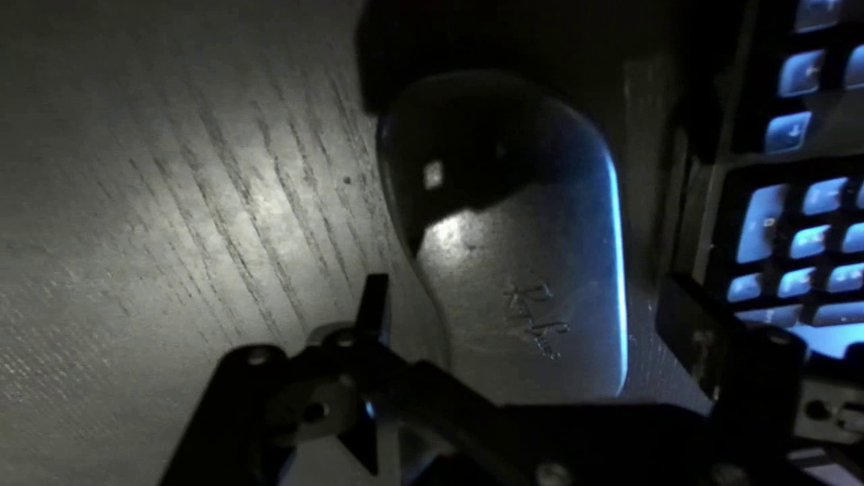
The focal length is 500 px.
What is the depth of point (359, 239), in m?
0.202
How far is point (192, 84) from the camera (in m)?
0.165
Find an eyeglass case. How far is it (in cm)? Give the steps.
Pixel: (520, 270)
Edges: (408, 255), (620, 220)
Size in the image = √((620 − 408)² + (255 − 220)²) = 215 px
True size ≈ 7.4 cm
Distance = focal length × true size / size in the image = 500 × 7.4 / 215 = 17.2 cm
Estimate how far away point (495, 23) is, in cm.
16.2
